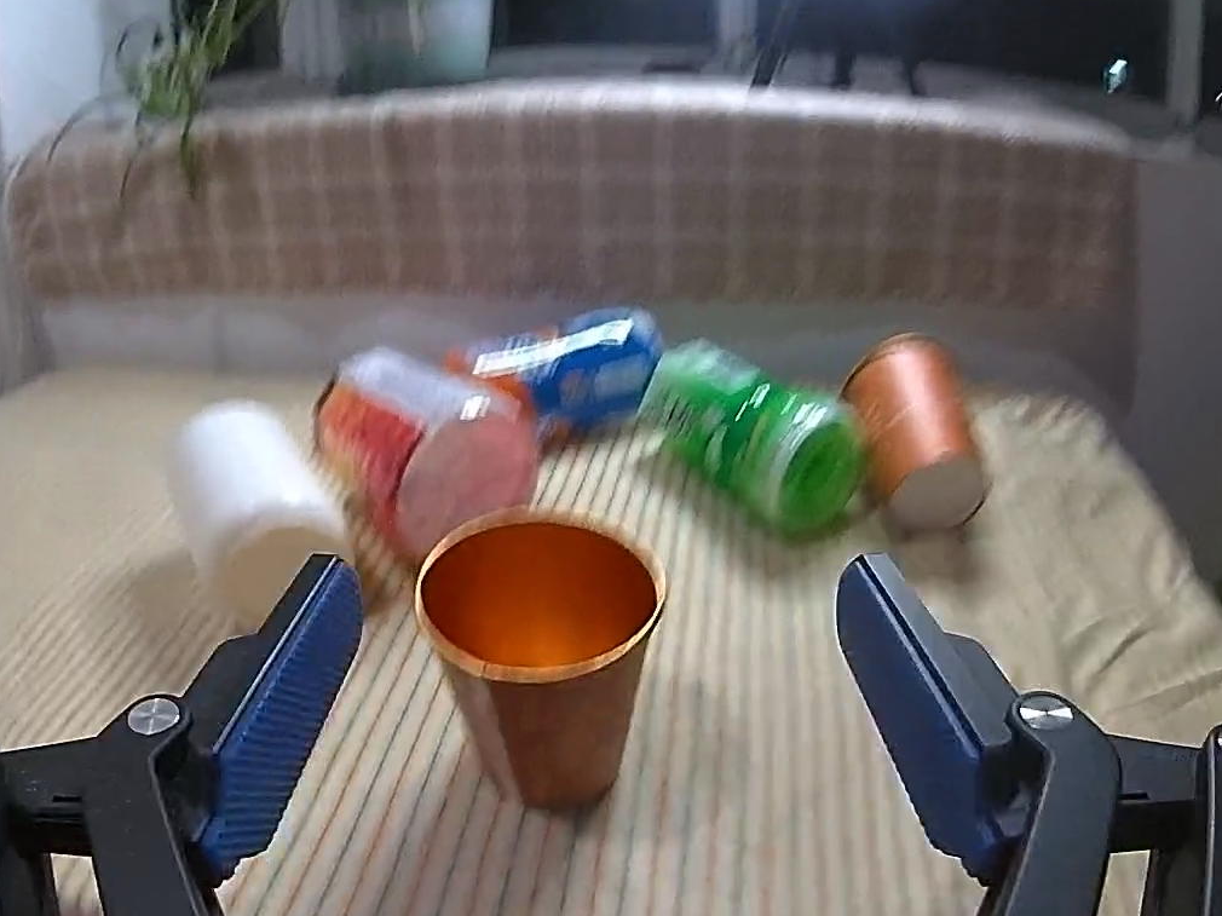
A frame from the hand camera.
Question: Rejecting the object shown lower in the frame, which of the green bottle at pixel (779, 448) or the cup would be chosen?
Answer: the green bottle

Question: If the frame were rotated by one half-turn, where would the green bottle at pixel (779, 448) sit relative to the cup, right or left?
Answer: left

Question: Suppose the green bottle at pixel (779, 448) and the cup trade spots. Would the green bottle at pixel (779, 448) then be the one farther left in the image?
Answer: yes

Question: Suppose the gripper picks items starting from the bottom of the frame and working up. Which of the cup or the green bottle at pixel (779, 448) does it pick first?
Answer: the cup

